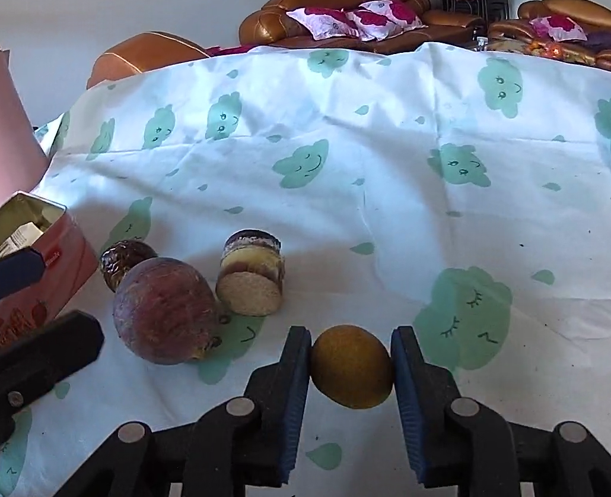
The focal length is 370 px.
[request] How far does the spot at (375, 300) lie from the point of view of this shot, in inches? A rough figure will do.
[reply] 7
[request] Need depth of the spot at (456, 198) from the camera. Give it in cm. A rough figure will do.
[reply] 22
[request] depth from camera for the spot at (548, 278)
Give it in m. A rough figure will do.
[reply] 0.16
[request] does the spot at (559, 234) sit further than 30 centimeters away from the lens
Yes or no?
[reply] No
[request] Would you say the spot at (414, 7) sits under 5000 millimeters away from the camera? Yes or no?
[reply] Yes
